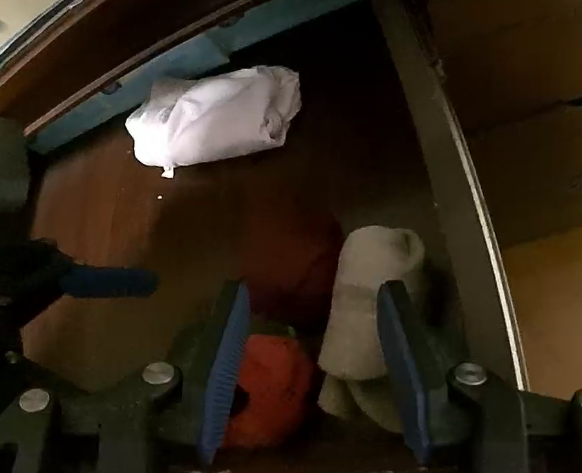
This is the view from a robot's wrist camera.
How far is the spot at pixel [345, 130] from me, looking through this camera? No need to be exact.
10 in.
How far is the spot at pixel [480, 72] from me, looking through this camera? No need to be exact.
11 in.
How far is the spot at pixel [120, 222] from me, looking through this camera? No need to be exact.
13 in.
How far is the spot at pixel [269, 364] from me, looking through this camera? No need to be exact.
8 in.
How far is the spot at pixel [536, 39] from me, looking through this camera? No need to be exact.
10 in.
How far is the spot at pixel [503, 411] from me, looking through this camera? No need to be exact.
3 in.
